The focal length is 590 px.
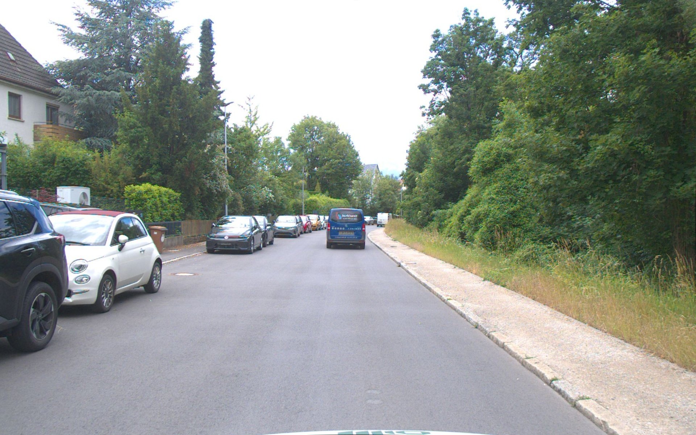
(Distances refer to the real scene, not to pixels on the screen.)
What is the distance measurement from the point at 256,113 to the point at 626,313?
62.7 meters

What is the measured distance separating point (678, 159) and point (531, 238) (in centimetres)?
1089

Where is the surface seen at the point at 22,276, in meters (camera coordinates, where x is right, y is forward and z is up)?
(-3.36, 5.94, -0.60)

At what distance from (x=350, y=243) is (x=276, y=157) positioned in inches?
1485

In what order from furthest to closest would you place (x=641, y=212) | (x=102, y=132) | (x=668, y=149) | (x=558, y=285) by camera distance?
(x=102, y=132) > (x=641, y=212) > (x=668, y=149) > (x=558, y=285)

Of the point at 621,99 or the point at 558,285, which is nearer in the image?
the point at 558,285

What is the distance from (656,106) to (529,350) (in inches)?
318

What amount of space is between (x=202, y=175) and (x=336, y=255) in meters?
6.86

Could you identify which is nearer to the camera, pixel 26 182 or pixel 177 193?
pixel 177 193

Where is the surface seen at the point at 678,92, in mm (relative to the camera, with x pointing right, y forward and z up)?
(7512, 13524, 2668)

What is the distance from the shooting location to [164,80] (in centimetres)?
2547

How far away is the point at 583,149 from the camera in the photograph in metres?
14.5

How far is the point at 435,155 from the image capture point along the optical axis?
151 ft

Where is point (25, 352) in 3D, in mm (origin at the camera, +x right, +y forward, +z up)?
(-3504, 6245, -1405)

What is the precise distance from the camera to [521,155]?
1541 centimetres

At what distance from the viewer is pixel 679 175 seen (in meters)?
13.2

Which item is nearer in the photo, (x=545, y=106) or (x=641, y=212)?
(x=641, y=212)

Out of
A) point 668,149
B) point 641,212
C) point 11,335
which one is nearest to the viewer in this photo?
point 11,335

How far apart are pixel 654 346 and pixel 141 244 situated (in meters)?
8.24

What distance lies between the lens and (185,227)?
25.8 m

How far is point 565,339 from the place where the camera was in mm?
7182

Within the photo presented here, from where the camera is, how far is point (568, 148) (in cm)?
1388

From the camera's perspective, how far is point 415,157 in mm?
47422
